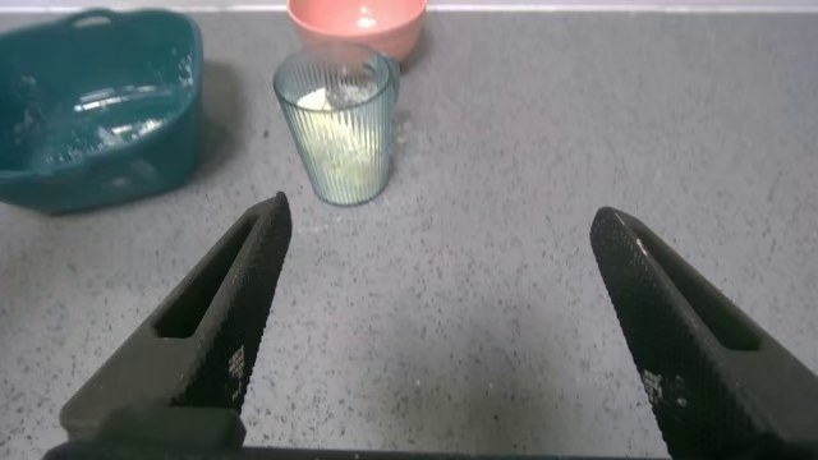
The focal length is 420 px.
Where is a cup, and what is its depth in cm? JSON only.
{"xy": [336, 125], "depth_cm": 28.9}
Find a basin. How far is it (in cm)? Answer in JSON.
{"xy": [51, 179], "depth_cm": 29.5}
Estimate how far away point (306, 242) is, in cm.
34.2
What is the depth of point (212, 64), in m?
0.494
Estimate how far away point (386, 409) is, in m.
0.266
